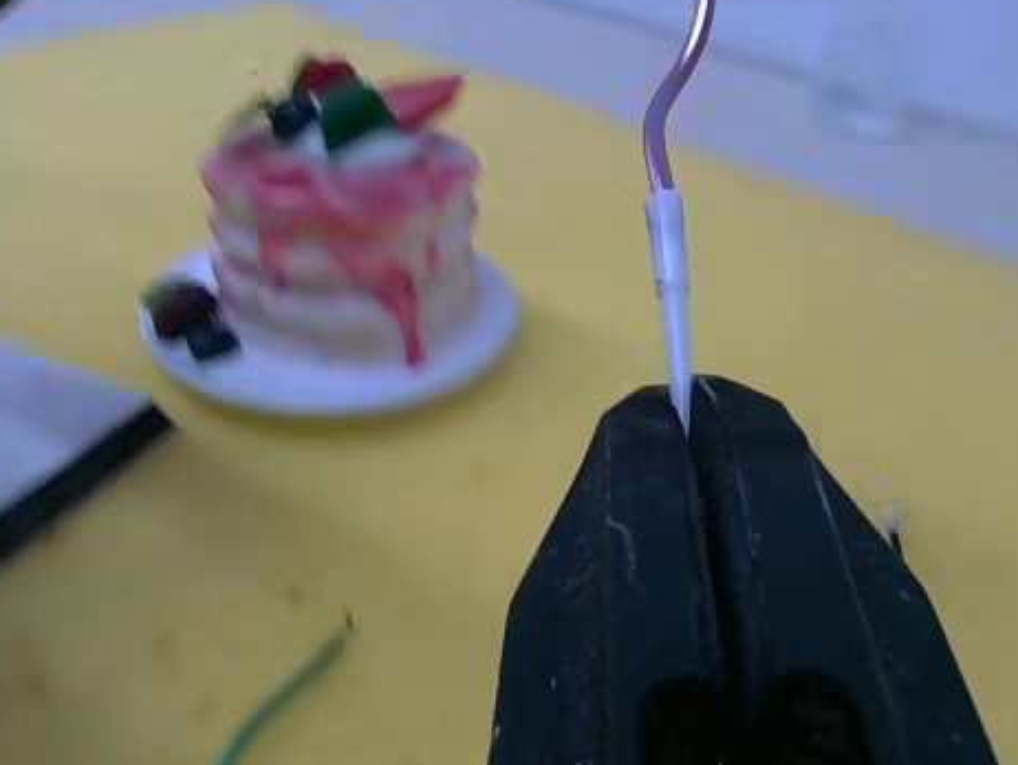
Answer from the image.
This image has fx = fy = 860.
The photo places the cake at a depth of 24.3 centimeters.
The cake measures 7.8 centimeters across.
